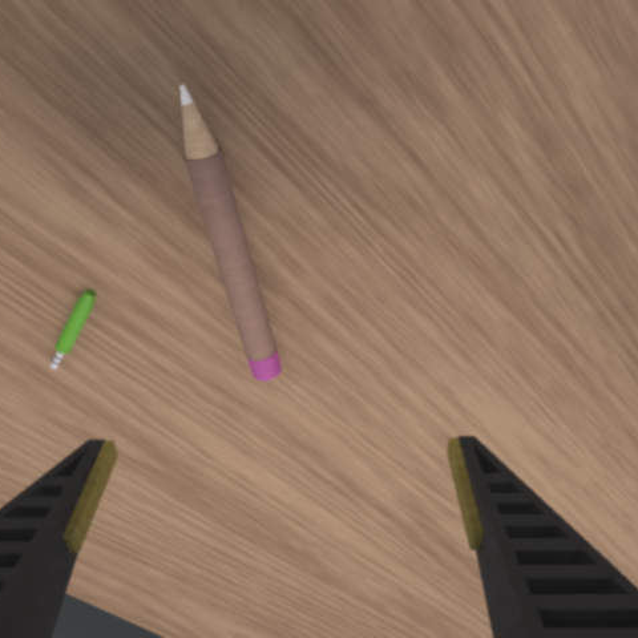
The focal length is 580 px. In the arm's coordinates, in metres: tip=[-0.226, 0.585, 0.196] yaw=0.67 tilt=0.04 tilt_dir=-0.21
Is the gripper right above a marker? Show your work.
Marker: pixel (227, 241)
Going straight down, the gripper lands at: (292, 180)
Error right in the image ≈ -0.028 m
Error up in the image ≈ -0.020 m
Image right, in the arm's axes = (cos(yaw), sin(yaw)) = (cos(0.67), sin(0.67)) = (0.784, 0.621)
Image up, in the arm's axes = (-sin(yaw), cos(yaw)) = (-0.621, 0.784)
Move = error right × image right + error up × image up = -0.028 × (0.784, 0.621) + (-0.020) × (-0.621, 0.784) = (-0.010, -0.033) m
Target = tip + move = (-0.226, 0.585) + (-0.010, -0.033) = (-0.236, 0.552) m
Length of the move = √((-0.010)² + (-0.033)²) = 0.034 m
Lined up (within 0.02 m)? 0.034 ≥ 0.02, so no
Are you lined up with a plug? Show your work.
Plug: pixel (73, 326)
Going straight down, the gripper lands at: (292, 180)
Error right in the image ≈ -0.105 m
Error up in the image ≈ -0.066 m
Image right, in the arm's axes = (cos(yaw), sin(yaw)) = (cos(0.67), sin(0.67)) = (0.784, 0.621)
Image up, in the arm's axes = (-sin(yaw), cos(yaw)) = (-0.621, 0.784)
Move = error right × image right + error up × image up = -0.105 × (0.784, 0.621) + (-0.066) × (-0.621, 0.784) = (-0.041, -0.117) m
Target = tip + move = (-0.226, 0.585) + (-0.041, -0.117) = (-0.267, 0.468) m
Length of the move = √((-0.041)² + (-0.117)²) = 0.124 m
Lined up (within 0.02 m)? 0.124 ≥ 0.02, so no
